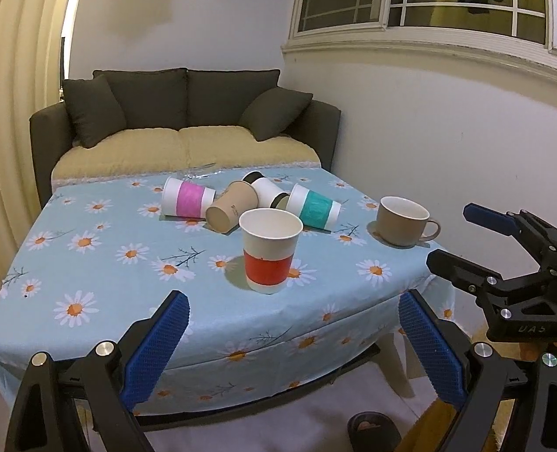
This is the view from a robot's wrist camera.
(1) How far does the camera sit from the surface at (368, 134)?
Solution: 101.5 centimetres.
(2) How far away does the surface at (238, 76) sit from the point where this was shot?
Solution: 133.4 centimetres.
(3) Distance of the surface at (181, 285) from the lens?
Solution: 33.1 centimetres.
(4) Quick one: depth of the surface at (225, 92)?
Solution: 133.5 centimetres.
